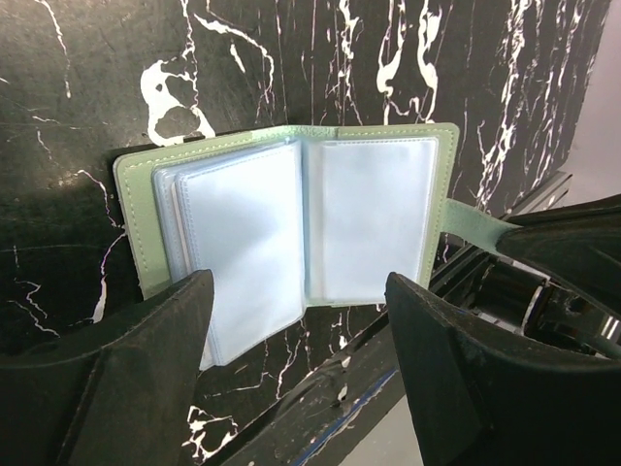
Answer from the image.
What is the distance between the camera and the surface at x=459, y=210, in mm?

Approximately 198 mm

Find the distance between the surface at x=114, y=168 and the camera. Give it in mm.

Approximately 129 mm

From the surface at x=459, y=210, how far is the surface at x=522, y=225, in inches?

Approximately 1.2 in

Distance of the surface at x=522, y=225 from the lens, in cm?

Approximately 18.5 cm

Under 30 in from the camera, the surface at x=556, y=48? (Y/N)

Y

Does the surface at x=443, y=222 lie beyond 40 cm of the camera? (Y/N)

N

